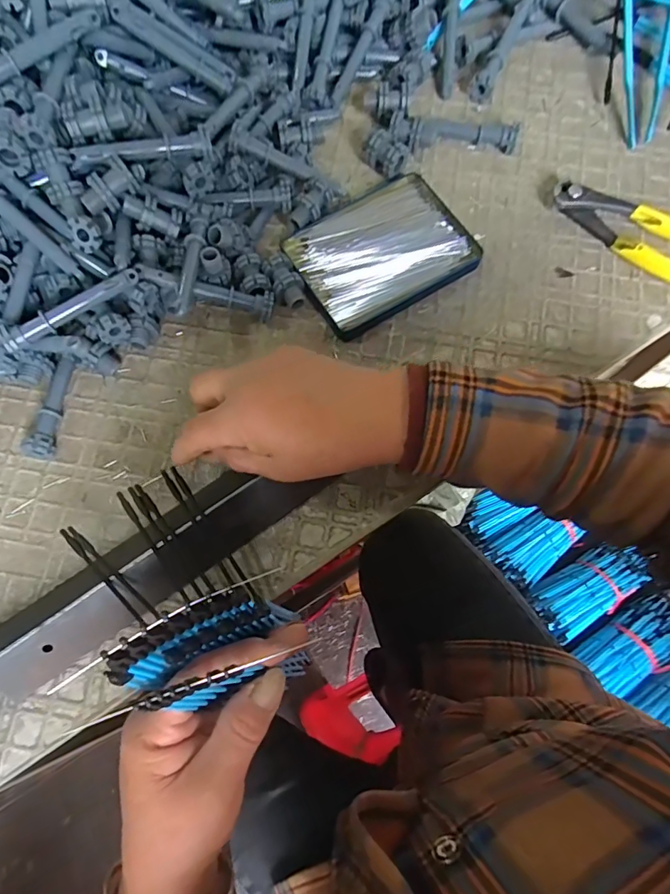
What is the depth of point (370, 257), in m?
0.360
